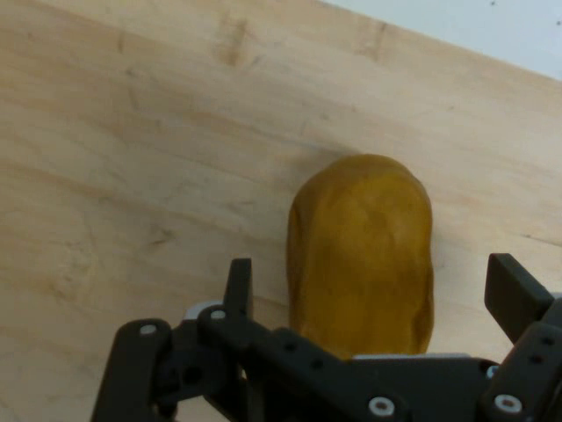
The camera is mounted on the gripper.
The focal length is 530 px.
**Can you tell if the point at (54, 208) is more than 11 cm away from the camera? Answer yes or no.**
Yes.

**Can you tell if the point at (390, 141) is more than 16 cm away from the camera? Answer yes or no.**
Yes.

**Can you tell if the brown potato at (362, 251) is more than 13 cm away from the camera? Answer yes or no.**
Yes.

